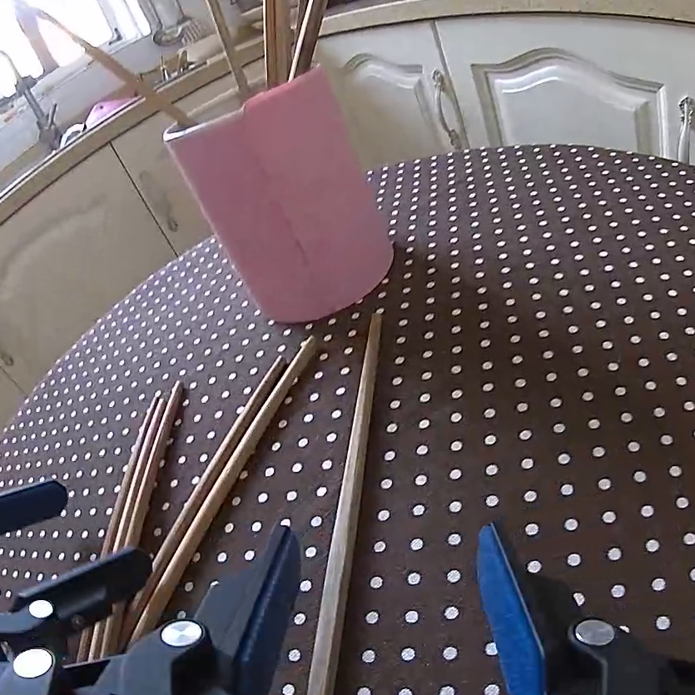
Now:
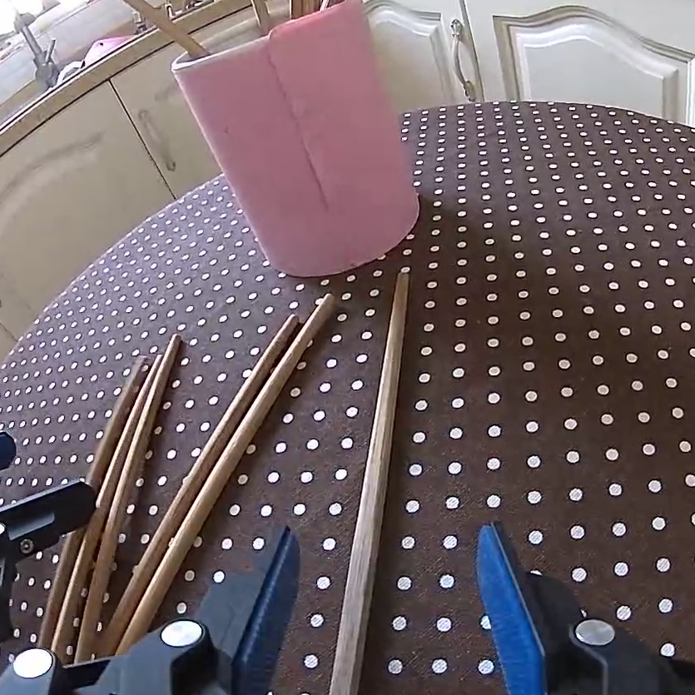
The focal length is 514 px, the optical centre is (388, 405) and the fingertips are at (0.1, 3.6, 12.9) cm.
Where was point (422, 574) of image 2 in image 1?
[391, 573]
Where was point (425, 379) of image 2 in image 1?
[396, 405]
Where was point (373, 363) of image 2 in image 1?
[350, 394]
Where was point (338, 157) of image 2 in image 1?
[313, 215]
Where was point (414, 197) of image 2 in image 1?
[389, 245]
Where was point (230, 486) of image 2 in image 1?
[226, 507]
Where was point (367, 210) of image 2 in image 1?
[342, 262]
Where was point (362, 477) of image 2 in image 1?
[339, 492]
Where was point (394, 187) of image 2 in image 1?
[367, 239]
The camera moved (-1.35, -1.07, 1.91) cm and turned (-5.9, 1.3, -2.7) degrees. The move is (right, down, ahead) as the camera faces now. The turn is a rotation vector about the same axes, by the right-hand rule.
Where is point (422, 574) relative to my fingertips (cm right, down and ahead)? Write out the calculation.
Match in image 1: (391, 573)
Lens distortion: small
Corrected for the turn = (391, 573) rotated by (5.9, -1.3, 2.7) degrees = (373, 516)
Disparity in y = 516 − 574 = -58 px
Pixels from centre = 516 − 405 = 111 px
Depth = (focal length × move down − pixels from centre × move ahead) / disparity = (514 × (-1.07) − 111 × 1.91) / (-58) = (-549.98 − 212.01) / (-58) = -761.99 / (-58) = 13.1 cm
Right of the camera ≈ 0.9 cm
Down from the camera ≈ 4.5 cm
From the fingertips = (right, down, depth) − fingertips = (0.9, 4.5, 13.1) − (0.1, 3.6, 12.9) = (0.8, 0.9, 0.2) cm
Is that point where the fingertips would close? yes
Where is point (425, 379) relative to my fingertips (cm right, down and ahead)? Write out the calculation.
Match in image 1: (396, 405)
Lens distortion: small
Corrected for the turn = (396, 405) rotated by (5.9, -1.3, 2.7) degrees = (386, 352)
Disparity in x = 386 − 425 = -39 px
Pixels from centre = 386 − 388 = -2 px
Depth = (focal length × move right − pixels from centre × move ahead) / disparity = (514 × (-1.35) − (-2) × 1.91) / (-39) = (-693.9 − (-3.82)) / (-39) = -690.08 / (-39) = 17.7 cm
Right of the camera = (x − centre x) × depth / focal length = (425 − 388) × 17.7 / 514 = 1.3 cm
Down from the camera = (y − centre y) × depth / focal length = (379 − 405) × 17.7 / 514 = -0.9 cm
From the fingertips = (right, down, depth) − fingertips = (1.3, -0.9, 17.7) − (0.1, 3.6, 12.9) = (1.2, -4.5, 4.8) cm
Is that point where the fingertips would close? no
